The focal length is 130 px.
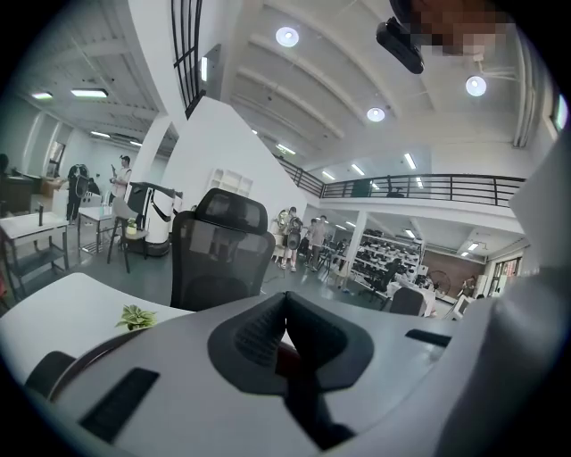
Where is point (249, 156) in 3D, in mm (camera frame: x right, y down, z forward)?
(-870, -1731, 3201)

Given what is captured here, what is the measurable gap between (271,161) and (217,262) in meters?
3.50

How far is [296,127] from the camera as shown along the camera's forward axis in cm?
580.7

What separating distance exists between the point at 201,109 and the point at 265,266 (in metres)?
4.10

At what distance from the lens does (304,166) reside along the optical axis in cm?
805.1

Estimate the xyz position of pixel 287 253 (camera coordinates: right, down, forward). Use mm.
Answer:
(115, 777, 3592)

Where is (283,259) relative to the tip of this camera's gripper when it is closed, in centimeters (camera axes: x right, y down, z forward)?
(-1.3, 90.2, 350.2)

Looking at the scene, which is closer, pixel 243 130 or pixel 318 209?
pixel 243 130

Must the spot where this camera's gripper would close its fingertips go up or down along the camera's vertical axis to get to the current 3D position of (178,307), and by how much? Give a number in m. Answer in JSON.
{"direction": "down", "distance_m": 0.311}

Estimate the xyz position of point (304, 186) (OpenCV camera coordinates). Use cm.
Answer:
(94.7, -170.6, 587.4)

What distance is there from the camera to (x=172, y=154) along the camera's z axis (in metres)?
2.41

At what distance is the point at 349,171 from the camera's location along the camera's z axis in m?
6.86

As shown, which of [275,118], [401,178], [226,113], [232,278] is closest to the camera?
[232,278]

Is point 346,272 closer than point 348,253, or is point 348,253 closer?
point 346,272

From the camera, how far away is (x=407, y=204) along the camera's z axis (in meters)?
2.97

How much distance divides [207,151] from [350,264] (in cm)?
510.2

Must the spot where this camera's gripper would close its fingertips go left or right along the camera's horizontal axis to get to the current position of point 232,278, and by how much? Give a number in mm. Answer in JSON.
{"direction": "left", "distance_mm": 258}

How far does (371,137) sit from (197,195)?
668.7 centimetres

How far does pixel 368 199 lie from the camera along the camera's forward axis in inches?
163.52

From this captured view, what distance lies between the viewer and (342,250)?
479.0 centimetres

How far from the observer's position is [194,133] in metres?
2.54

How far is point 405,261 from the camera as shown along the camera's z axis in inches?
113.33

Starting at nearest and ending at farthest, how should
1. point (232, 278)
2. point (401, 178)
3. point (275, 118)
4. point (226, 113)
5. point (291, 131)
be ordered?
1. point (232, 278)
2. point (226, 113)
3. point (401, 178)
4. point (275, 118)
5. point (291, 131)

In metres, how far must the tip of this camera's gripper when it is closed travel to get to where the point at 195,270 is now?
0.60

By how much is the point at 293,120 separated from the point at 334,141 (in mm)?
2316

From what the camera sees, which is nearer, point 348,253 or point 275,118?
point 348,253

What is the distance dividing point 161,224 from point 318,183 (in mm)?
6050
